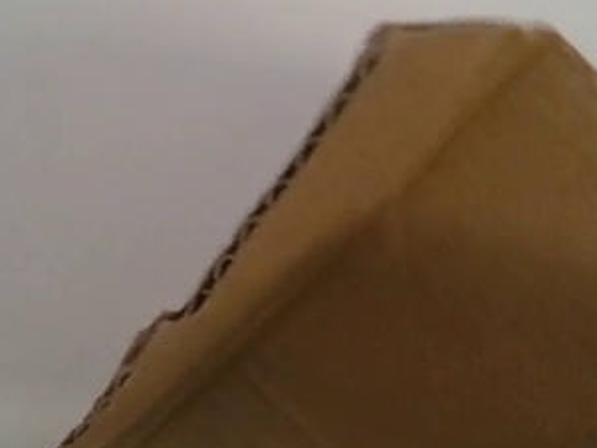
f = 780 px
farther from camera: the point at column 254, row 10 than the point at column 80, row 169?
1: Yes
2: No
1
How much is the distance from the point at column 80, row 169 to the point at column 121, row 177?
1.1 centimetres.
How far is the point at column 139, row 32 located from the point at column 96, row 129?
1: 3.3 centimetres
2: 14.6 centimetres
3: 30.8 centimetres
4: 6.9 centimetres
1
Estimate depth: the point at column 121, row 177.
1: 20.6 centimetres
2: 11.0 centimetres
1
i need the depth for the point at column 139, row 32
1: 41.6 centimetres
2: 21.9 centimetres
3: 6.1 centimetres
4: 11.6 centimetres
2
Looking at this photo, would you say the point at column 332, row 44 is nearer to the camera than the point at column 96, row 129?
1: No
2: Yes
1
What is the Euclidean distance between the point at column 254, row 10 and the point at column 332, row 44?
2.6 centimetres.
